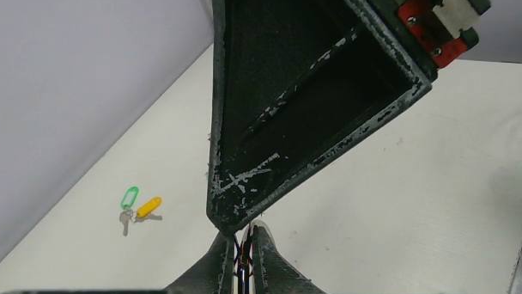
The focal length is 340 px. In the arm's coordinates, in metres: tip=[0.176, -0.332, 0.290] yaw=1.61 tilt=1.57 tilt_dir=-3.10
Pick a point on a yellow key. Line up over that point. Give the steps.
Yellow key: at (153, 204)
Spot straight below the gripper: (247, 233)
Offset right in the picture ≈ -0.249 m
Offset up in the picture ≈ 0.264 m
Picture right, in the arm's axes = (cos(yaw), sin(yaw)) = (cos(1.61), sin(1.61)) = (-0.039, 0.999)
Picture up, in the arm's axes = (-sin(yaw), cos(yaw)) = (-0.999, -0.039)
Move = offset right × picture right + offset up × picture up = -0.249 × (-0.039, 0.999) + 0.264 × (-0.999, -0.039) = (-0.254, -0.259) m
Target = tip + move = (0.176, -0.332) + (-0.254, -0.259) = (-0.078, -0.591) m
Length of the move = √((-0.254)² + (-0.259)²) = 0.363 m
Lined up to begin with (within 0.02 m)? 0.363 ≥ 0.02, so no
